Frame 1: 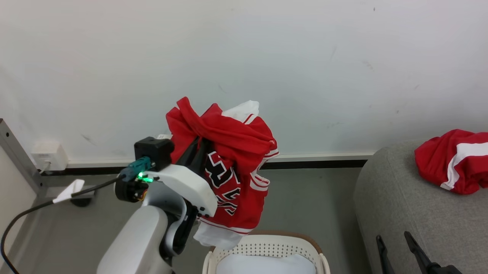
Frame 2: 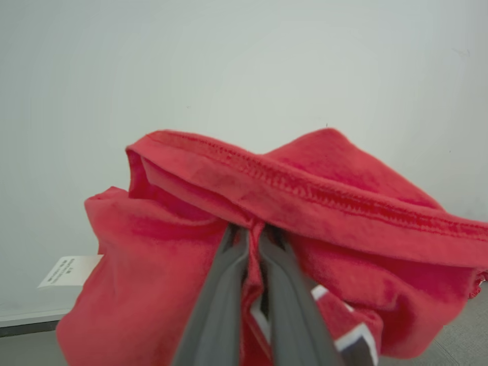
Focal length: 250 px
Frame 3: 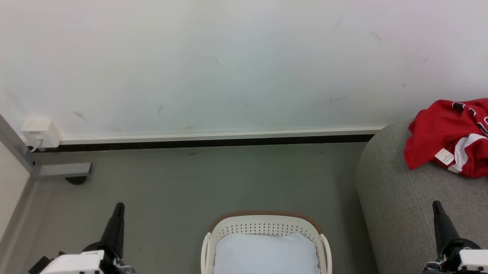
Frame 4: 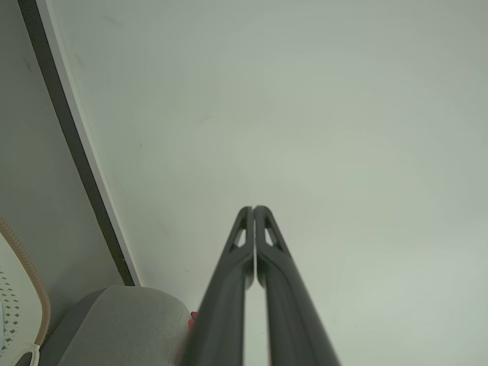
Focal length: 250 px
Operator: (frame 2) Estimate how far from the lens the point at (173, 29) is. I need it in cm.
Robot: 49.2 cm.
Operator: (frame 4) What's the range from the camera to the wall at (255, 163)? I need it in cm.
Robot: 68.5 cm.
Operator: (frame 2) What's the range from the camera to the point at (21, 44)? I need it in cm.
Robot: 42.9 cm.
